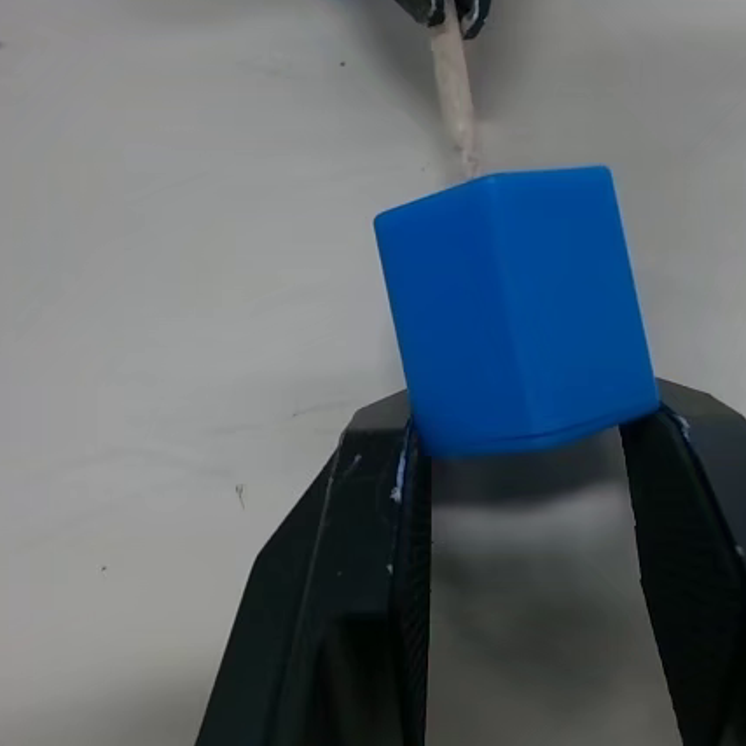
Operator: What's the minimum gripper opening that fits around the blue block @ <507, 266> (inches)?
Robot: Probably around 1.1 inches.
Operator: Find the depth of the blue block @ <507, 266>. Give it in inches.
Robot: 3.0 inches from the camera.
